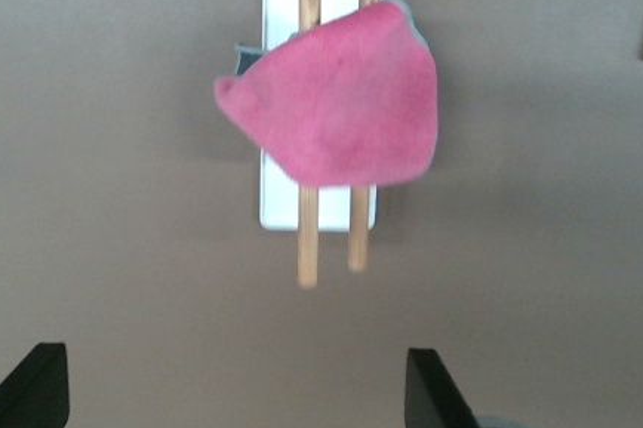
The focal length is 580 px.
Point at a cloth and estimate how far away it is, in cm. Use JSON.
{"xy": [337, 104], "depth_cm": 38.1}
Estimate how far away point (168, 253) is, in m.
0.549
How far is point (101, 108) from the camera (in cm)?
52.0
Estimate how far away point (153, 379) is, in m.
0.578
